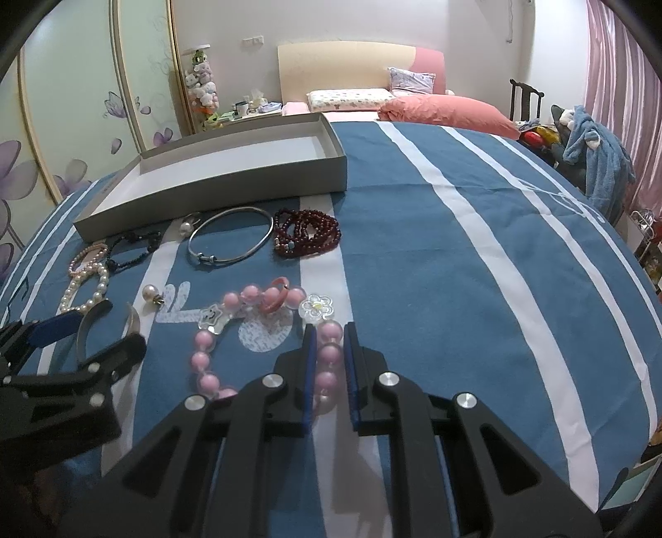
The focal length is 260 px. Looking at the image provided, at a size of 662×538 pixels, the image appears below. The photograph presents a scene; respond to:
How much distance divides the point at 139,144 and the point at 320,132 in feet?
5.029

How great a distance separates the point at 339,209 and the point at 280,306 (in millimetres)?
103

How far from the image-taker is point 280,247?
168mm

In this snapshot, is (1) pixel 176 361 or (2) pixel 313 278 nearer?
(1) pixel 176 361

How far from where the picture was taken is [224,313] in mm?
136

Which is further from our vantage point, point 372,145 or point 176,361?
point 372,145

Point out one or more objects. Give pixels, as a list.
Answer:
- pink bead bracelet (265, 306)

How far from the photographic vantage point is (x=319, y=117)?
0.338 m

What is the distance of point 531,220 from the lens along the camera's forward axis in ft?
0.643

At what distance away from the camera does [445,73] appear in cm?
167.2

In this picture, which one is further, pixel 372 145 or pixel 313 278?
pixel 372 145

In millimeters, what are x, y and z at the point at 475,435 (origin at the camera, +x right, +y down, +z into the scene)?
(38, 43, 47)

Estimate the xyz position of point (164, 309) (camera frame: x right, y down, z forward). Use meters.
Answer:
(-0.110, 0.027, 0.143)

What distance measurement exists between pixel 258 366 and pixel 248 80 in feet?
7.643

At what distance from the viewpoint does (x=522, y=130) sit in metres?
1.453

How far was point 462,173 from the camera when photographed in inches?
10.10

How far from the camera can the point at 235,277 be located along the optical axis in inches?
6.28

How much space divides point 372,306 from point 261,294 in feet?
0.208
